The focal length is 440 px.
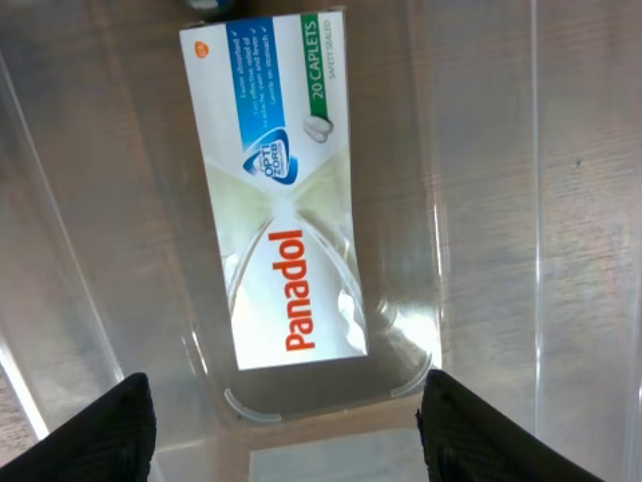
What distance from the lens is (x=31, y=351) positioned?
186mm

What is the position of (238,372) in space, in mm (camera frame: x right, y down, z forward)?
(-39, 62, 202)

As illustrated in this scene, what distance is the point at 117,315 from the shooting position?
18.6 centimetres

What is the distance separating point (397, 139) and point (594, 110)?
83 mm

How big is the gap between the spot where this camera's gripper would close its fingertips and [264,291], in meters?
0.07

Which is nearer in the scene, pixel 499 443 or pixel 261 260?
pixel 499 443

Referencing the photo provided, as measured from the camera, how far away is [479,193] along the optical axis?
0.19 m

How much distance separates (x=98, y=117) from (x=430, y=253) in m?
0.15

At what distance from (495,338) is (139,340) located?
0.548 feet

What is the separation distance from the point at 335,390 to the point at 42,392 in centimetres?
13.8

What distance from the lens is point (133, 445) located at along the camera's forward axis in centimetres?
8.1

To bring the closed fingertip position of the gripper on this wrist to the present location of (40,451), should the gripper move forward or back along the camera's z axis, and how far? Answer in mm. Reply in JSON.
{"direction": "back", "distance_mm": 36}

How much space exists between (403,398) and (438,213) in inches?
3.71

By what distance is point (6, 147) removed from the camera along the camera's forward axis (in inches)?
6.26

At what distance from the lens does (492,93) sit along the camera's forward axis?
177 millimetres

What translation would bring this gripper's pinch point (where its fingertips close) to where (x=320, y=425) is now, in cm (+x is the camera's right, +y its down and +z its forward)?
(0.6, 5.8, 12.1)

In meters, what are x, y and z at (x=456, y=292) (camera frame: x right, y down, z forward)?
(0.062, 0.024, 0.203)

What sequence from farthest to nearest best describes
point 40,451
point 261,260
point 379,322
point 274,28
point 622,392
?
1. point 622,392
2. point 379,322
3. point 261,260
4. point 274,28
5. point 40,451

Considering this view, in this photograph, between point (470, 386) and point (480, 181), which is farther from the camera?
point (470, 386)

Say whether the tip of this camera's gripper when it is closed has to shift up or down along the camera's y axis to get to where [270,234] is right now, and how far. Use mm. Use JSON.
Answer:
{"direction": "up", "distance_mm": 36}

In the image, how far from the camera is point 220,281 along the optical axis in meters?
0.19

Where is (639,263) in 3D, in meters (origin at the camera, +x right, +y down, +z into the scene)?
(0.148, 0.010, 0.210)

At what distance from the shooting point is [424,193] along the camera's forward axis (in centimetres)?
18.6

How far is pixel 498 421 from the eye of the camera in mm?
72

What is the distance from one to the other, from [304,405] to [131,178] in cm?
13.2

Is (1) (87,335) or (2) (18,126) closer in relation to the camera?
(2) (18,126)

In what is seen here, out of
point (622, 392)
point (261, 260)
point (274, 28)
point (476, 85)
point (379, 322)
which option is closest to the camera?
point (274, 28)
